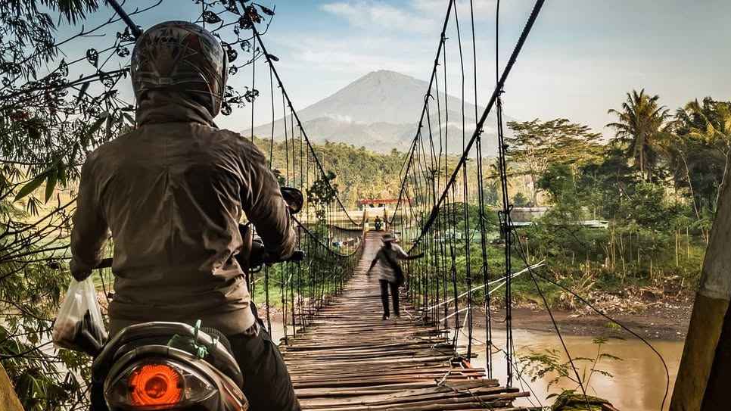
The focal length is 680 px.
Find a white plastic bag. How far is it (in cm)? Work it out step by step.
Pixel: (79, 319)
Endpoints: (79, 350), (81, 281)
Size in pixels = √((81 − 79)² + (350 − 281)²) = 69 px
True size ≈ 19.2 cm
Depth = focal length × true size / size in pixels = 680 × 19.2 / 69 = 189.2 cm
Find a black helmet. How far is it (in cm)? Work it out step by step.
Pixel: (181, 62)
Endpoints: (134, 46), (226, 79)
Size in pixels = √((226 − 134)² + (79 − 46)²) = 98 px
True size ≈ 27.8 cm
Depth = focal length × true size / size in pixels = 680 × 27.8 / 98 = 192.9 cm
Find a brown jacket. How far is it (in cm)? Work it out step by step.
Pixel: (177, 216)
Endpoints: (161, 91), (192, 322)
Size in pixels = √((192 − 161)² + (322 − 91)²) = 233 px
True size ≈ 62.2 cm
Depth = focal length × true size / size in pixels = 680 × 62.2 / 233 = 181.5 cm
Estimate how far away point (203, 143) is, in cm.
185.1
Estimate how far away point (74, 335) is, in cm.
189.4
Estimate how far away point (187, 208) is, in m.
1.803
